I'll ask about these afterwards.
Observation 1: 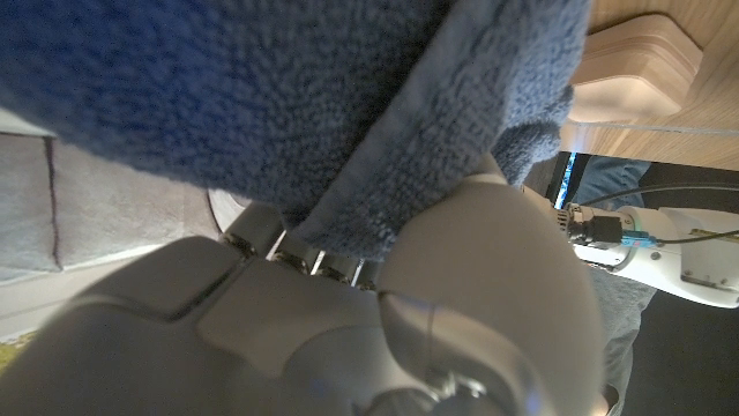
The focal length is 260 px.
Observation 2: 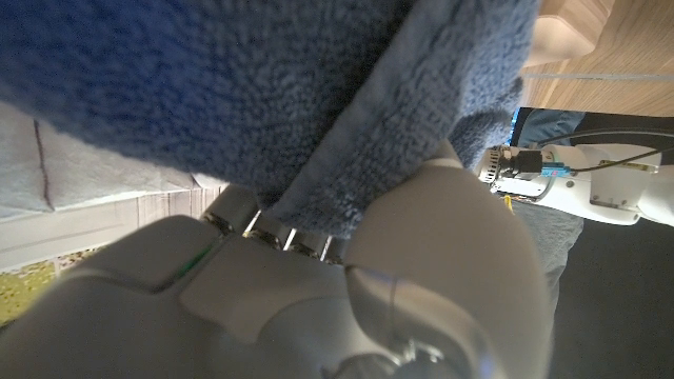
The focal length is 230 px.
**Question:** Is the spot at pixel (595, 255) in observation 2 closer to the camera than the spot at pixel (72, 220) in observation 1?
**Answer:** Nope.

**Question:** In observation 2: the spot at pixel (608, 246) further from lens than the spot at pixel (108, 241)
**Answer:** Yep.

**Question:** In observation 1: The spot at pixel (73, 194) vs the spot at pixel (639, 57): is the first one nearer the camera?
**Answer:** Nope.

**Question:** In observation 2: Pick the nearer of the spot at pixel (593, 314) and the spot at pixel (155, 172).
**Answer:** The spot at pixel (155, 172).

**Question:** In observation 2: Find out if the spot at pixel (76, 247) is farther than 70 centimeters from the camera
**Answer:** Nope.

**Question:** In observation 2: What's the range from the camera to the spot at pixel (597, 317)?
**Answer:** ~123.7 centimeters.

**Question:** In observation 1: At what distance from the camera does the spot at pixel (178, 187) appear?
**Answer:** ~40.5 centimeters.

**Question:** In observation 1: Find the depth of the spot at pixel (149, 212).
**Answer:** ~38.0 centimeters.

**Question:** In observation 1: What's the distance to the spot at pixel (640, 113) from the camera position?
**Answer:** ~26.5 centimeters.

